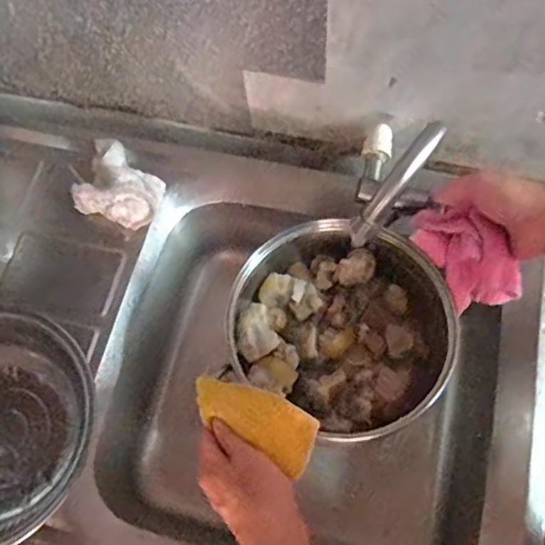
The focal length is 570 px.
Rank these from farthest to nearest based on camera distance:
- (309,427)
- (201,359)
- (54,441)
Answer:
(201,359) → (54,441) → (309,427)

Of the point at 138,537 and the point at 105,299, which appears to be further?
the point at 105,299

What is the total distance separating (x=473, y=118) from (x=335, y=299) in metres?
0.245

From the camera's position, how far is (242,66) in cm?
62.5

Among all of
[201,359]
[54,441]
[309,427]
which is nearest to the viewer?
[309,427]

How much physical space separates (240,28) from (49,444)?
501 mm

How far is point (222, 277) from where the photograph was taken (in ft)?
2.792

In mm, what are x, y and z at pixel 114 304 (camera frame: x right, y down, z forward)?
(-190, 38, 684)

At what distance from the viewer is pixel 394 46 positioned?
1.776 ft

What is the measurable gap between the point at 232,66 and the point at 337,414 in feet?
1.305

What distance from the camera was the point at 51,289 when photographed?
2.261 feet

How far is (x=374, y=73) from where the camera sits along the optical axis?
583mm

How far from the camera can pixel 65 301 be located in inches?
26.87

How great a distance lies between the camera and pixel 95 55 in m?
0.675

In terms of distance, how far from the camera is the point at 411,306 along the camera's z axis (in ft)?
2.126

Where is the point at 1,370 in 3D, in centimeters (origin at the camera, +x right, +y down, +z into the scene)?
(-30.1, 10.9, 63.2)

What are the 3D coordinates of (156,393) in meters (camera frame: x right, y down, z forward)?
(-0.163, 0.170, 0.800)

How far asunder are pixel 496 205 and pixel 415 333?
191 mm

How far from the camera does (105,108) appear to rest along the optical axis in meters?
0.771

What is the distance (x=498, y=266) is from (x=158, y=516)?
1.686 ft

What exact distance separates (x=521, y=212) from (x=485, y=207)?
0.113 feet

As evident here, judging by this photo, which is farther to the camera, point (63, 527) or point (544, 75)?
point (63, 527)

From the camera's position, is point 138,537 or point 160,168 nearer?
point 138,537
